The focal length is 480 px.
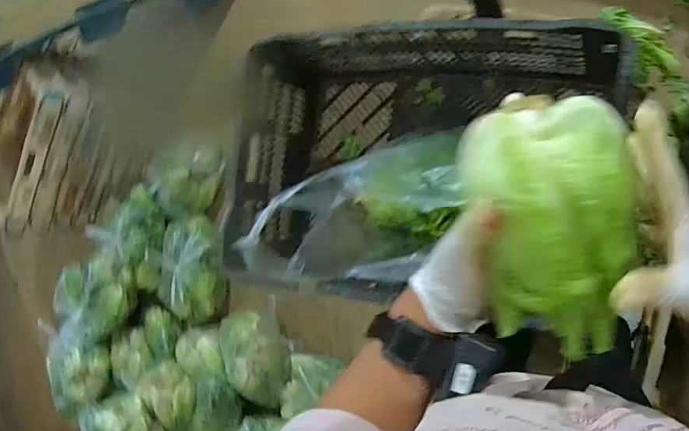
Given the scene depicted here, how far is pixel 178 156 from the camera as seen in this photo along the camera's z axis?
5.582 feet

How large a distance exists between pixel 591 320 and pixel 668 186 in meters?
0.107

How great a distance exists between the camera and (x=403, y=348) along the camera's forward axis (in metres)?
0.358

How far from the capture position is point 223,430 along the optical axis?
4.660ft

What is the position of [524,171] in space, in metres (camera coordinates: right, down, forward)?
(0.106, -0.028, 0.273)

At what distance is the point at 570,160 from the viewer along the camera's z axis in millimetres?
266

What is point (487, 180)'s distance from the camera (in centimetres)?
29.0

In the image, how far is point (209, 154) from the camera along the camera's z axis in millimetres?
1709

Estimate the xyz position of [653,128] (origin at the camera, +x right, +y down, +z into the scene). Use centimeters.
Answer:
(19.4, -6.6, 26.3)

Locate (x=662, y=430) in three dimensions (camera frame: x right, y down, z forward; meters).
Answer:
(0.191, 0.130, 0.224)

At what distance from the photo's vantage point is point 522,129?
278 millimetres

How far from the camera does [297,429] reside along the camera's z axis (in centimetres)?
33.9

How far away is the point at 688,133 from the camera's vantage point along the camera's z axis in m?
0.967
